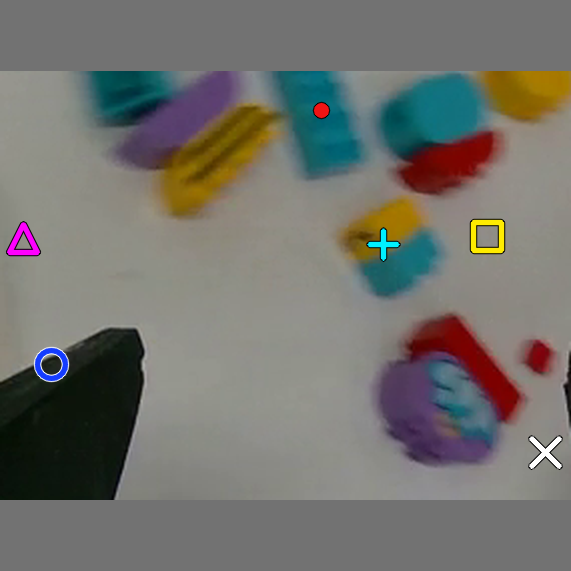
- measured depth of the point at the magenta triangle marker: 33.3 centimetres.
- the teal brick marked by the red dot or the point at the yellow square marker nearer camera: The teal brick marked by the red dot.
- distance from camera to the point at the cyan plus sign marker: 38.7 centimetres.
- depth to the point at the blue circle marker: 13.0 centimetres.
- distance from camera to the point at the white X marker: 44.9 centimetres.
